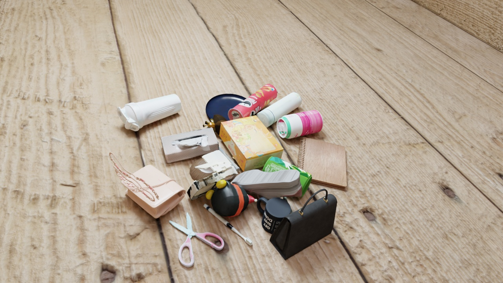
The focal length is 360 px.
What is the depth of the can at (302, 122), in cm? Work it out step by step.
Opposite edges: (276, 129), (322, 119)
True size ≈ 17.8 cm
Apparent size = √((322 − 276)² + (129 − 119)²) = 47 px
Distance from the camera = focal length × true size ÷ apparent size = 360 × 17.8 ÷ 47 = 136.3 cm
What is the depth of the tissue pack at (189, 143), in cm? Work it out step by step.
Opposite edges: (163, 150), (216, 138)
True size ≈ 18.3 cm
Apparent size = √((216 − 163)² + (150 − 138)²) = 54 px
Distance from the camera = focal length × true size ÷ apparent size = 360 × 18.3 ÷ 54 = 122.0 cm
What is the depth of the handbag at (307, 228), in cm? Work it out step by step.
Opposite edges: (275, 248), (336, 199)
True size ≈ 21.0 cm
Apparent size = √((336 − 275)² + (248 − 199)²) = 78 px
Distance from the camera = focal length × true size ÷ apparent size = 360 × 21.0 ÷ 78 = 96.9 cm
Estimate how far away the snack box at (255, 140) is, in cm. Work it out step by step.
Opposite edges: (230, 120), (261, 167)
True size ≈ 19.6 cm
Apparent size = √((261 − 230)² + (167 − 120)²) = 56 px
Distance from the camera = focal length × true size ÷ apparent size = 360 × 19.6 ÷ 56 = 126.0 cm
